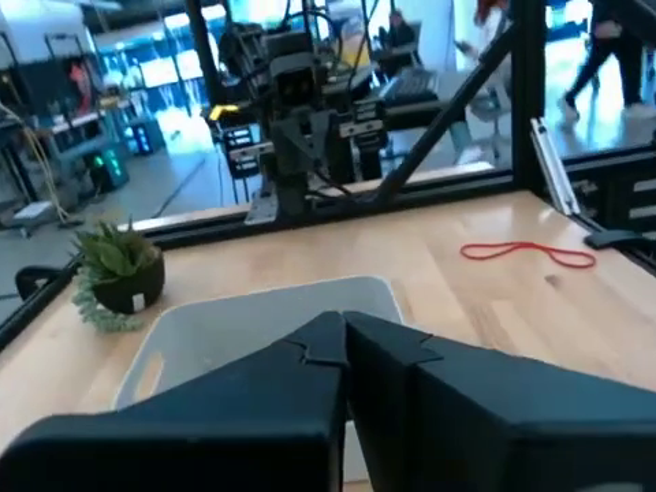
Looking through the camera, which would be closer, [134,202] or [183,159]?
[134,202]

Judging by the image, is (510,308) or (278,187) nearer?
(510,308)

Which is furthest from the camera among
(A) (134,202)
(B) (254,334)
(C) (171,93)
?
(C) (171,93)

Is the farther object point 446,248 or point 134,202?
point 134,202

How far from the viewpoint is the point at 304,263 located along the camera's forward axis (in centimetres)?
59.0

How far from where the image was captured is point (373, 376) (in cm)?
7.6

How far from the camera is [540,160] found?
2.095ft

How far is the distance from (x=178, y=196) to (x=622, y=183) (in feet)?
10.937

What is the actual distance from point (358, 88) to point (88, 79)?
13.149ft

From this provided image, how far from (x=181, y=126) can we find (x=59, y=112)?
114.7 centimetres

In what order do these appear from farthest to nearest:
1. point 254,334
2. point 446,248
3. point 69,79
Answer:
point 69,79 > point 446,248 > point 254,334

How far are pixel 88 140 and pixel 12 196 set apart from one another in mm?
955

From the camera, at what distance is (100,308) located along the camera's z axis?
0.518 meters

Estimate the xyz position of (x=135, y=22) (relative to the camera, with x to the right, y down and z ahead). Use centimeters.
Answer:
(-188.9, -219.6, 421.9)

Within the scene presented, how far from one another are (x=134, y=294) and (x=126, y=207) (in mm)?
3387

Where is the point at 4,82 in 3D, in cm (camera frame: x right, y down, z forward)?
(-276.6, -140.0, 357.7)

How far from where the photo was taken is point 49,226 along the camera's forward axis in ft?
12.454

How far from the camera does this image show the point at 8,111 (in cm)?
335.9

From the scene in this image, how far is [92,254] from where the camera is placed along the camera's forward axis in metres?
0.483

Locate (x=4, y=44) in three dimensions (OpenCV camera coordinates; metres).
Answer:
(-3.178, -1.985, 4.112)

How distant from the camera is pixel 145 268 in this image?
20.50 inches

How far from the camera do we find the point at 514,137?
663 millimetres

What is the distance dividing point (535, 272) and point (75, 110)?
4654mm
